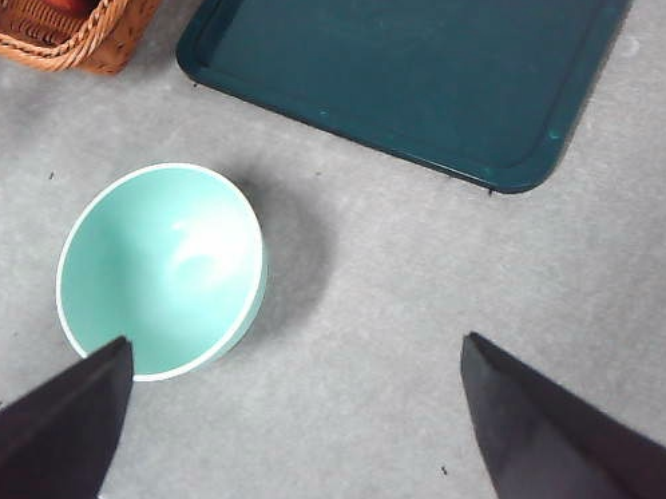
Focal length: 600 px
Vertical fingertip aim correction toward the dark teal tray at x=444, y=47 (wrist cam) = up
the bowl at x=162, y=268 camera range (inches) = 15.0
gripper lateral delta to the bowl (inches; use signs: + is right) = -3.4
the dark teal tray left or right of hand = right
the dark teal tray range from camera (inches) = 14.9
